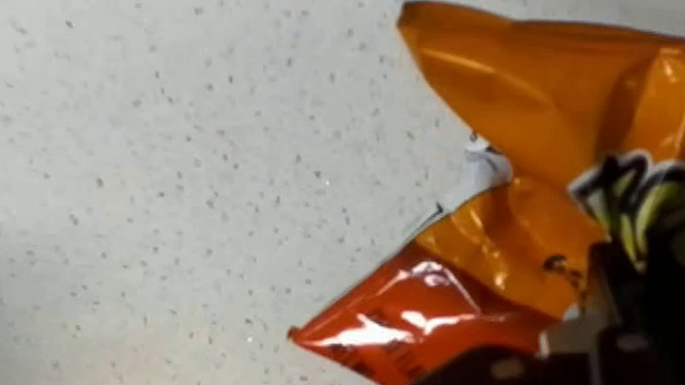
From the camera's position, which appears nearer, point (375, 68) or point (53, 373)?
point (375, 68)

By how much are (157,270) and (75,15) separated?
0.103m

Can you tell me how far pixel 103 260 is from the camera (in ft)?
1.251

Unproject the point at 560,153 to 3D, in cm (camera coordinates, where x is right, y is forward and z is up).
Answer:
(3.8, 15.4, 0.7)

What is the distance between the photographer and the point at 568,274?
6.60 inches

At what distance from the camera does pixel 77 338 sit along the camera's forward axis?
39.5cm

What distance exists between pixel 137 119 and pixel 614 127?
24.4 centimetres

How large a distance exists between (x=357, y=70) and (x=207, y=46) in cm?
5.7

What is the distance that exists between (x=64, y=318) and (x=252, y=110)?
4.93 inches

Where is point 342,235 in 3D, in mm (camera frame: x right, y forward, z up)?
(1, 351, -17)

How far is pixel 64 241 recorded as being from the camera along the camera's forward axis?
38.3cm

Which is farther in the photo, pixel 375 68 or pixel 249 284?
pixel 249 284

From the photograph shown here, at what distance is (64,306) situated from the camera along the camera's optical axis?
392 millimetres

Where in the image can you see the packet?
[521, 82]

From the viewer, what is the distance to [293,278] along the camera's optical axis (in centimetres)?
36.2

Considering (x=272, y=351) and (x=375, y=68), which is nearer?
(x=375, y=68)

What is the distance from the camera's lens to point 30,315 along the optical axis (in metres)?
0.397

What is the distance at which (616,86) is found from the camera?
150mm
